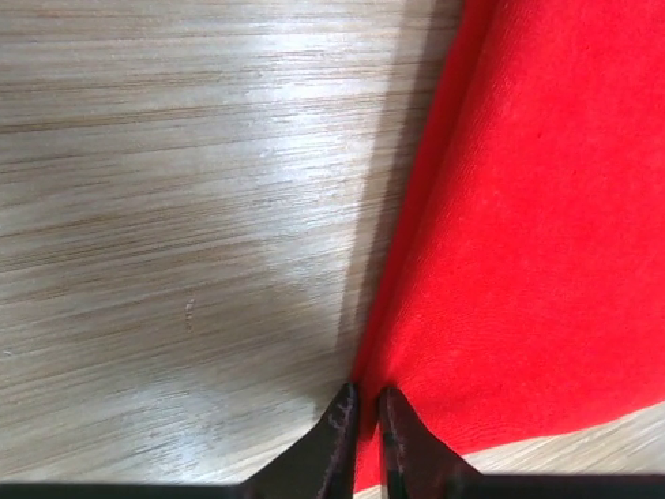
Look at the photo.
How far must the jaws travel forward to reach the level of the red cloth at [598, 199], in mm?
41
